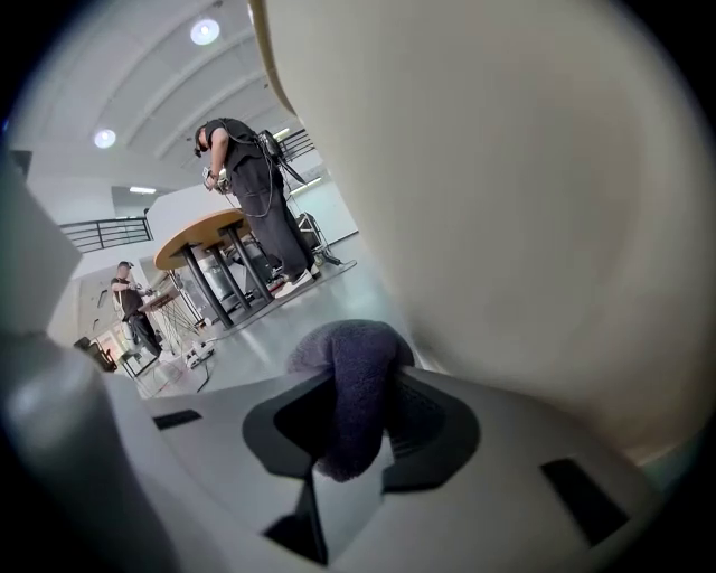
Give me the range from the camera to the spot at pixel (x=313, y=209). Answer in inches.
207.1 in.
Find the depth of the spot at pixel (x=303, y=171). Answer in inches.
160.3 in.
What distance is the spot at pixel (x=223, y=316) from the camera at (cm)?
108.7 cm.
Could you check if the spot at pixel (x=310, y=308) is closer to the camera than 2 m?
Yes.
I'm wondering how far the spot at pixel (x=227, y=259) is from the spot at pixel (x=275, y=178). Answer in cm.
128.4 cm.
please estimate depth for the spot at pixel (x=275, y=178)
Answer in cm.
95.7 cm.
